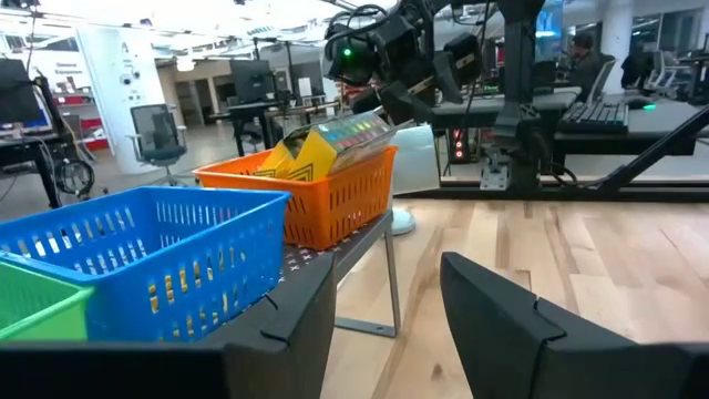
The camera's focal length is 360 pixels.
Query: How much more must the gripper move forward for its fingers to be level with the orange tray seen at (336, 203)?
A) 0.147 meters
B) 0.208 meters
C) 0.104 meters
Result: A) 0.147 meters
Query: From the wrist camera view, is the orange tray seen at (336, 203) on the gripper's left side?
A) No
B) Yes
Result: B) Yes
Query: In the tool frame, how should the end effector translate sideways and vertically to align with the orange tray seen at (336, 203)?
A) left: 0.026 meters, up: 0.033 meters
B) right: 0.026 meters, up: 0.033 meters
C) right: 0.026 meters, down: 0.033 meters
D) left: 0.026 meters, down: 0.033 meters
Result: D) left: 0.026 meters, down: 0.033 meters
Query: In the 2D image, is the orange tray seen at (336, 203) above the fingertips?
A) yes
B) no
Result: A) yes
